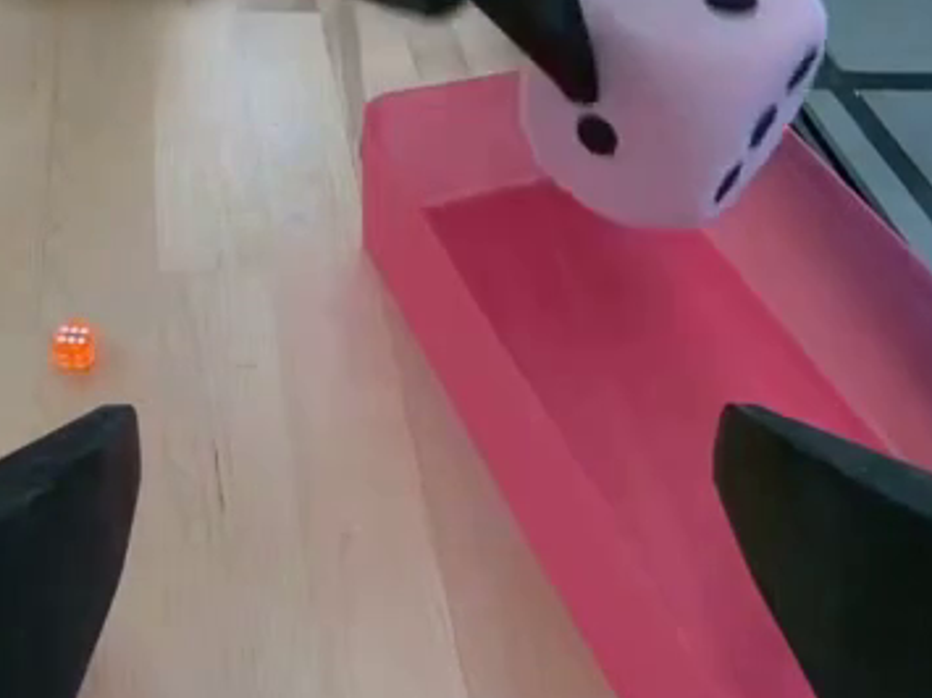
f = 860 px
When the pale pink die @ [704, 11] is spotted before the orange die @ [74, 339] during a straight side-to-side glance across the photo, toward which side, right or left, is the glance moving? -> Left
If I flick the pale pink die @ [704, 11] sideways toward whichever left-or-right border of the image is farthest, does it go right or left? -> Left
